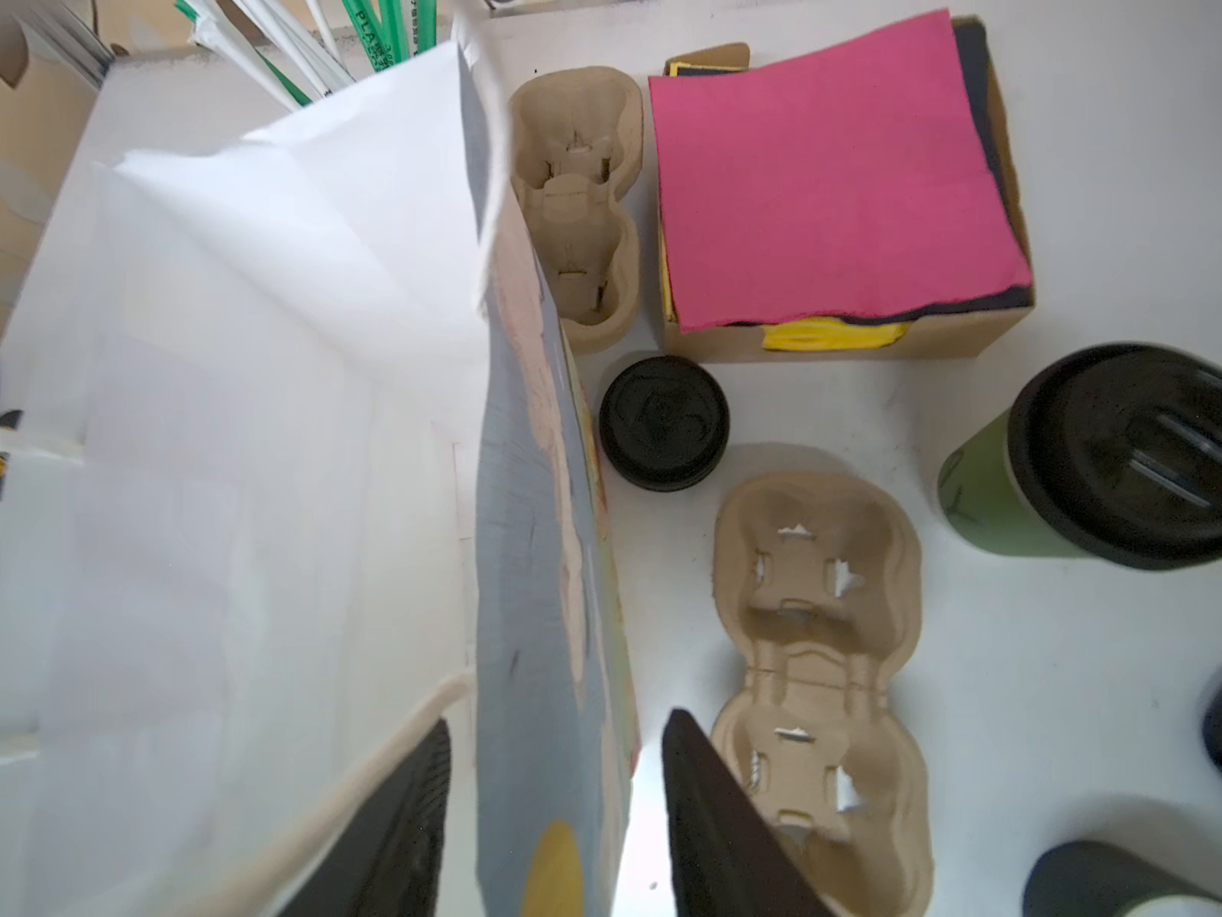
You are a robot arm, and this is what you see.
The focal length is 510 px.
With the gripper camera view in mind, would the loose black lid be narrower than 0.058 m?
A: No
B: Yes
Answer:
A
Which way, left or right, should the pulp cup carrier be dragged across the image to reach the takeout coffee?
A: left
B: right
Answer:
B
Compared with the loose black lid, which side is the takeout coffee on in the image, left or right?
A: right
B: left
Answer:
A
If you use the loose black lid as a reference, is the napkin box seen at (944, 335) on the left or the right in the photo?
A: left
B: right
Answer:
B
